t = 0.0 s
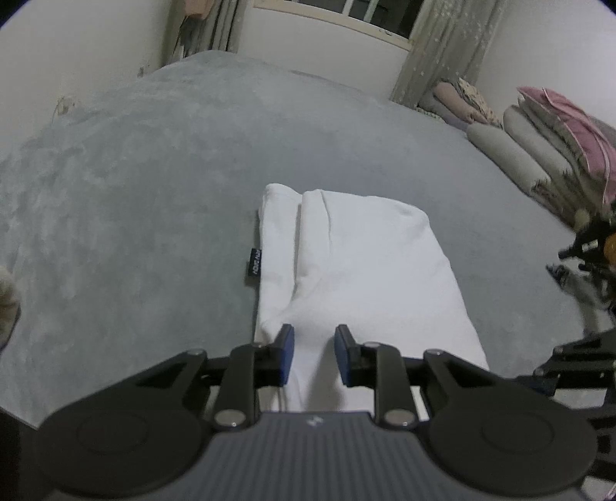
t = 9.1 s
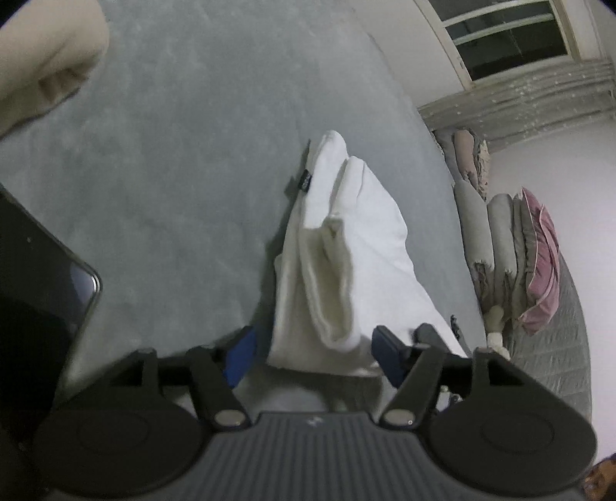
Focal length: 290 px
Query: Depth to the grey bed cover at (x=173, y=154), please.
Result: It's about 14.0cm away.
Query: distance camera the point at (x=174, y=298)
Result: 12.6cm, roughly.
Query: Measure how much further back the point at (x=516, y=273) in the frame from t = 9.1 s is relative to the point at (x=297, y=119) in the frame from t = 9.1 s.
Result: The point at (x=516, y=273) in the frame from t = 9.1 s sits 83.1cm further back.
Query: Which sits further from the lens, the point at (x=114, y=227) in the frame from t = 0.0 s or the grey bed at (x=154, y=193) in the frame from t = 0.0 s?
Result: The grey bed at (x=154, y=193) in the frame from t = 0.0 s is the more distant one.
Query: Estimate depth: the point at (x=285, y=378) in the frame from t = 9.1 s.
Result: 17.1cm, roughly.
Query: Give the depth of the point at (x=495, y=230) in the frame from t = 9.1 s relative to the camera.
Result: 123.2cm, roughly.
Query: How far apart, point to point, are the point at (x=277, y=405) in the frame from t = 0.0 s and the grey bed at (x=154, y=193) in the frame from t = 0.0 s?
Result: Just about 22.5cm.
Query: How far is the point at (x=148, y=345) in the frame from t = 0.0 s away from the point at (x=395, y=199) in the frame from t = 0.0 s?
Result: 35.3cm or so.
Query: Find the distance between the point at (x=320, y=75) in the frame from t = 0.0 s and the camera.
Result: Roughly 214.0cm from the viewpoint.
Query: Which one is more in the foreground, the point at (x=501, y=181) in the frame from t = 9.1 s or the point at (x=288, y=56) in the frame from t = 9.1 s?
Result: I'd say the point at (x=288, y=56) in the frame from t = 9.1 s.
